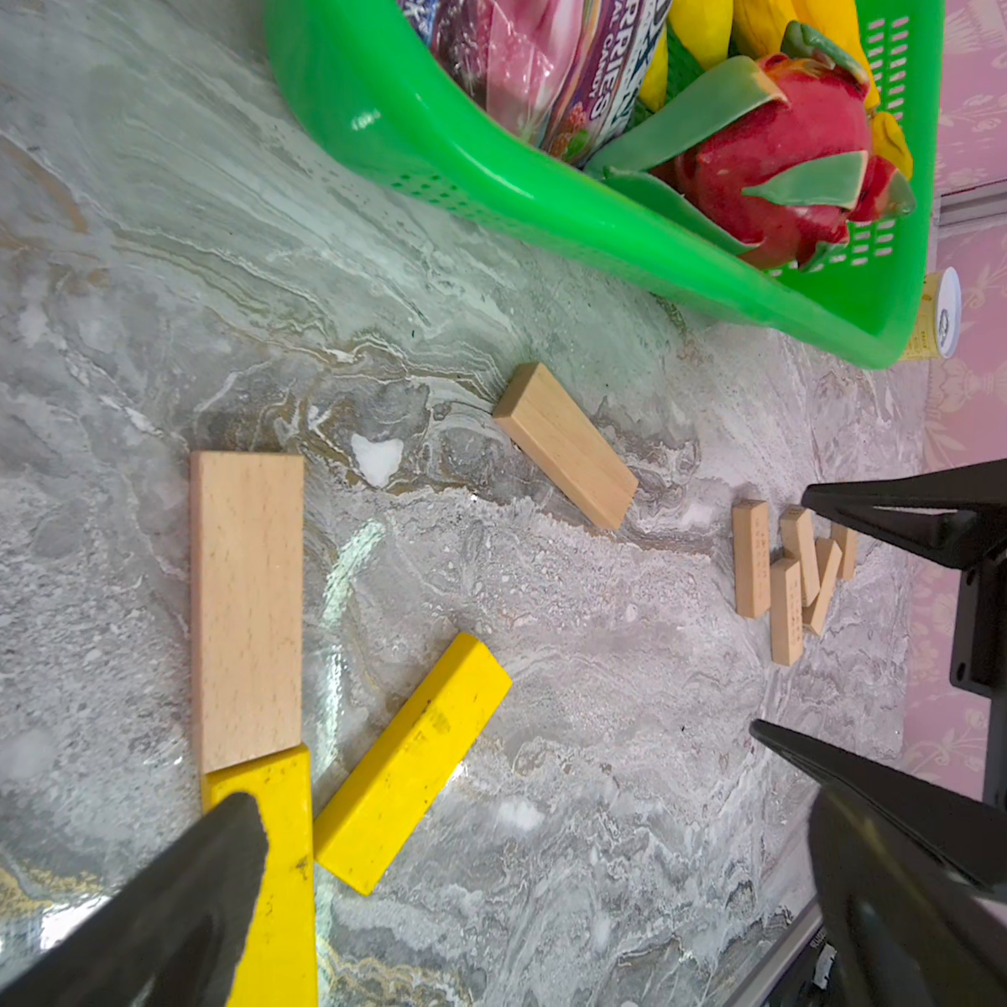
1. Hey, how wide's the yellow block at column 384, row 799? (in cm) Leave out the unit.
3.2
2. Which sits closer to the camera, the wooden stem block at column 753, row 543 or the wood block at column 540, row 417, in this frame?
wood block
